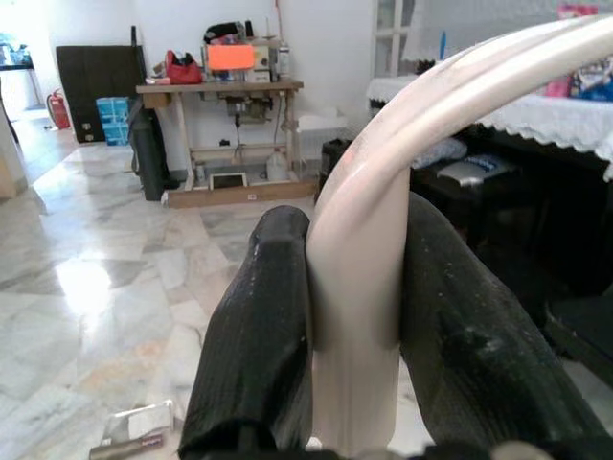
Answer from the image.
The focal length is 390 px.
**Camera distance of the spot at pixel (x=366, y=237)?
1) 1.7 cm 2) 13.3 cm 3) 6.6 cm 4) 3.3 cm**
3) 6.6 cm

**Camera distance of the spot at pixel (x=162, y=409)?
1) 101.0 cm 2) 187.6 cm**
1) 101.0 cm

**Camera distance of the spot at pixel (x=368, y=391)?
1) 8.6 cm 2) 15.8 cm**
1) 8.6 cm

**Camera distance of the cream dustpan handle at (x=360, y=259)?
1) 10.8 cm 2) 6.8 cm**
2) 6.8 cm

